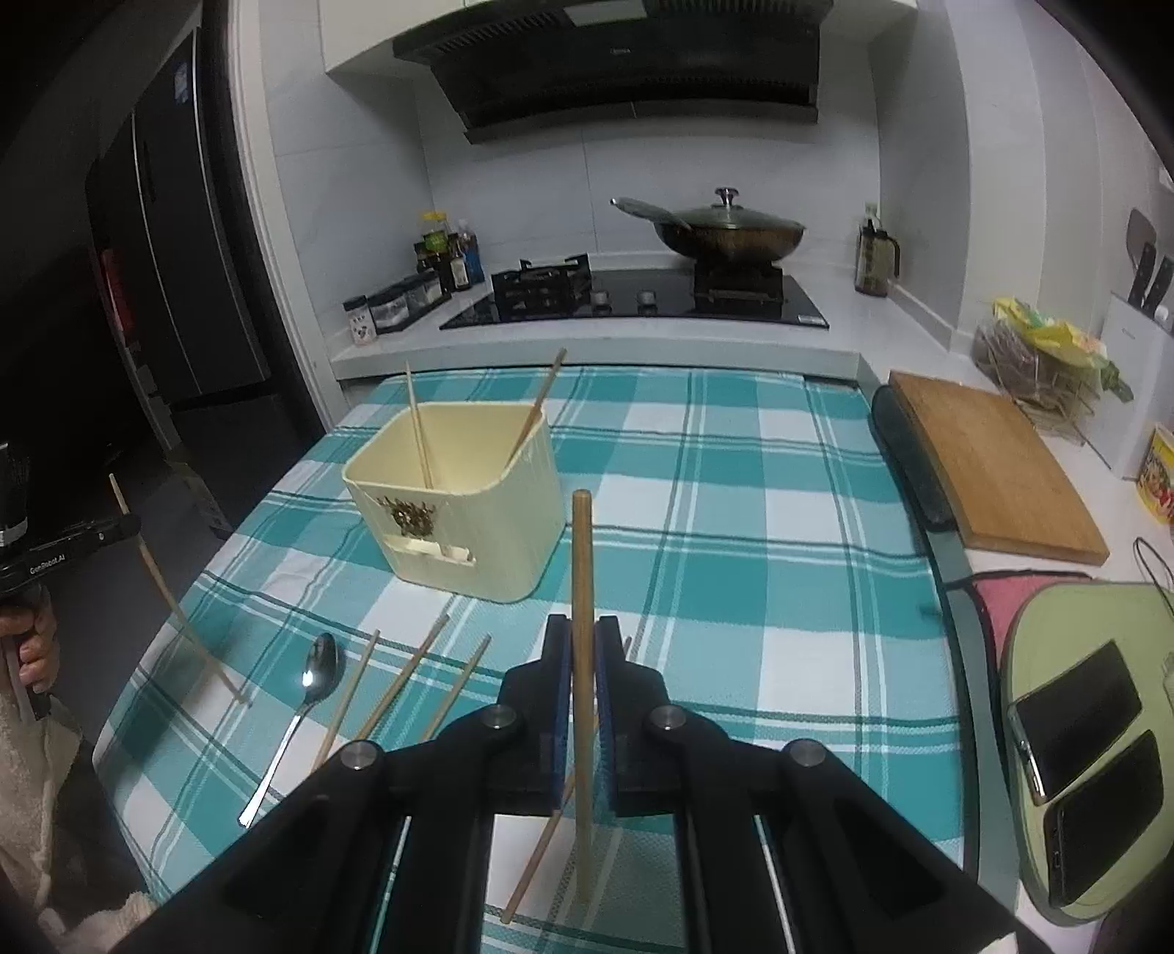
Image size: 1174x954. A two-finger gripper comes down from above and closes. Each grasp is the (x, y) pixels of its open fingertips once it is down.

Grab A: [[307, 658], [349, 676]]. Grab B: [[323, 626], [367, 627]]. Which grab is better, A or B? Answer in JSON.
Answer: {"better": "A", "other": "misses"}

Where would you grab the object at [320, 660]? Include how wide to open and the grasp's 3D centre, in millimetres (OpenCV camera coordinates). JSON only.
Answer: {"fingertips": [[296, 665], [357, 673]], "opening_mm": 73, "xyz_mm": [-223, 141, 333]}

